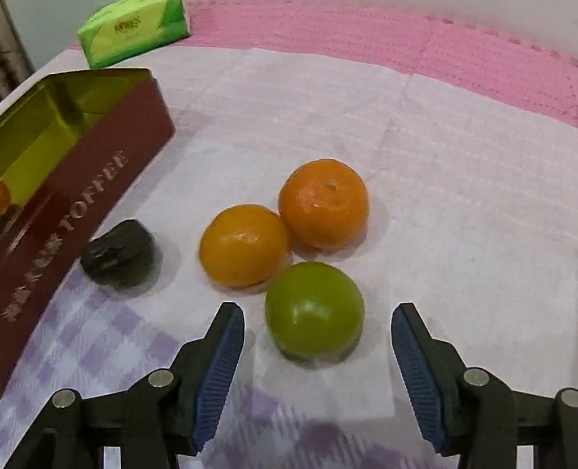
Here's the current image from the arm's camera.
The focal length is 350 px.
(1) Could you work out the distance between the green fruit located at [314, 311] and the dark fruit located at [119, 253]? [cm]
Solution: 9.0
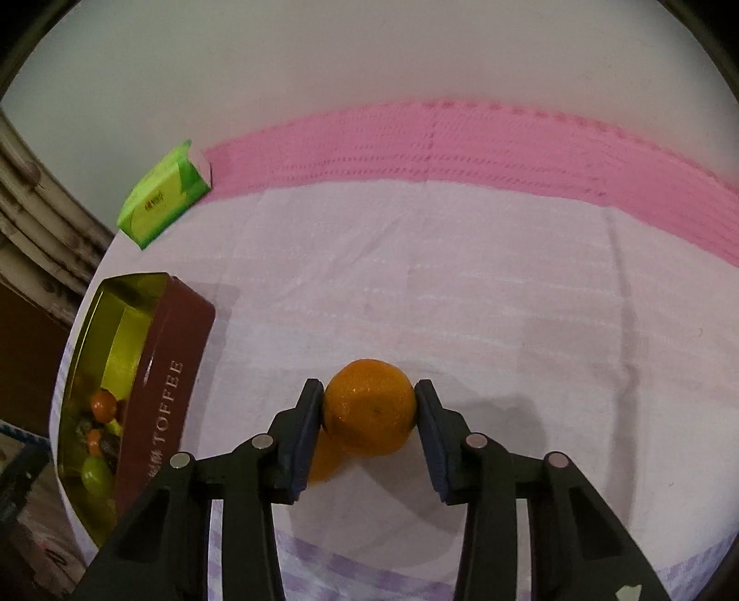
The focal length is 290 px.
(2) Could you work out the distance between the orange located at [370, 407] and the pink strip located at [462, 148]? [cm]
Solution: 21.6
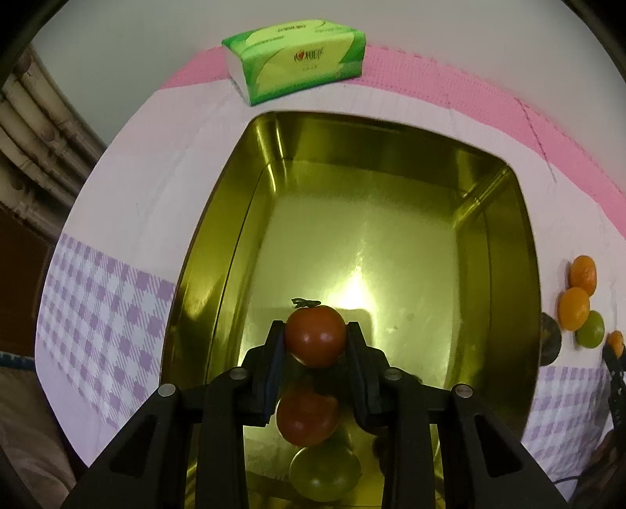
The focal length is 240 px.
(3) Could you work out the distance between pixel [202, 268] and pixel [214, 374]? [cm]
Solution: 6.4
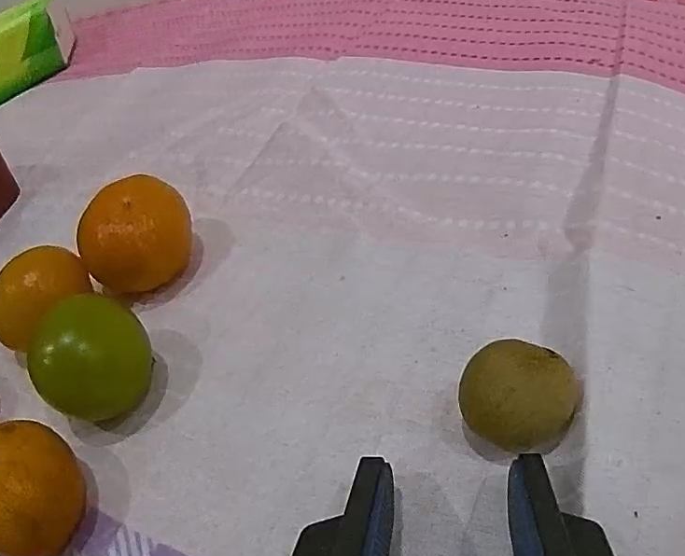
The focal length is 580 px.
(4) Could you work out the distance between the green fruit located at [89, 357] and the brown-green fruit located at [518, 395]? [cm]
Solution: 10.6
